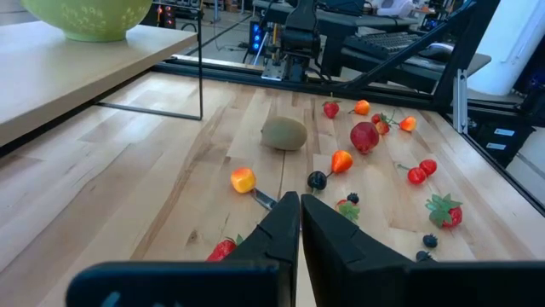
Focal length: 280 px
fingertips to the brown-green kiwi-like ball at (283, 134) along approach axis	12.3 in.
